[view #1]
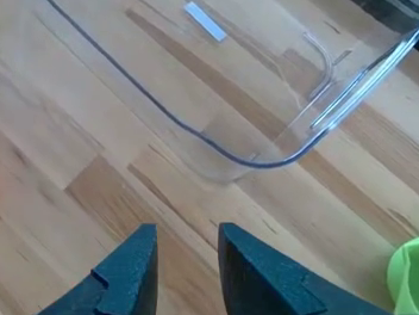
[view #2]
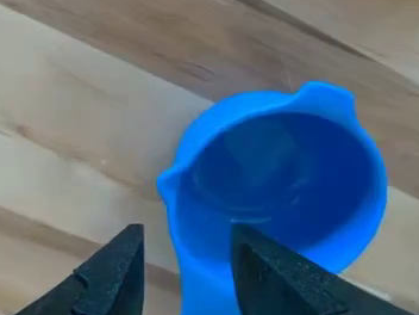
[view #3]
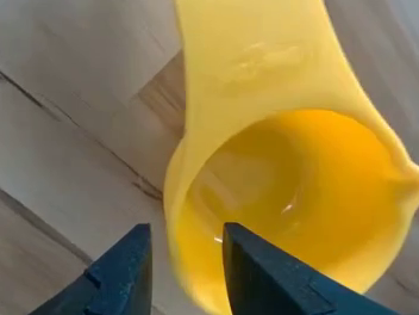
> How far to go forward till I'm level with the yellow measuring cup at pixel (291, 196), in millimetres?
Roughly 39 mm
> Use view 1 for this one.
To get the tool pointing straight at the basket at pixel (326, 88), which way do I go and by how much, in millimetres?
Right 125 mm, up 11 mm
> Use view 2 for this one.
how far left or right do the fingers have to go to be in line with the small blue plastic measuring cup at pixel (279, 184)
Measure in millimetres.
Right 45 mm
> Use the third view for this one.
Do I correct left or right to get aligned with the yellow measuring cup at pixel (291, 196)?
Right
